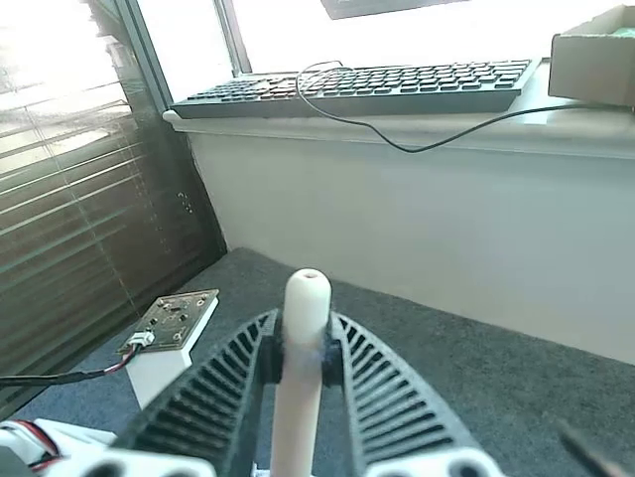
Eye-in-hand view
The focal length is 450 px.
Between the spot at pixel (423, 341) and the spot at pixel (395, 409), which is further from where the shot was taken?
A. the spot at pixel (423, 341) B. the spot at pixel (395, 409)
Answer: A
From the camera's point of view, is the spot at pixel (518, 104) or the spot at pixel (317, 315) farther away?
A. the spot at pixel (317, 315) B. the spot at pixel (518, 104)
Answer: B
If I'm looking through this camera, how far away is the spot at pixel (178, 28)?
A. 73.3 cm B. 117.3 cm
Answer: A
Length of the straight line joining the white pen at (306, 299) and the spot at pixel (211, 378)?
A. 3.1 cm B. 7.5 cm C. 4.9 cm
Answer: A
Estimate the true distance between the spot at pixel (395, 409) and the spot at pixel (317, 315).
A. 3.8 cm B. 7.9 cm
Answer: A
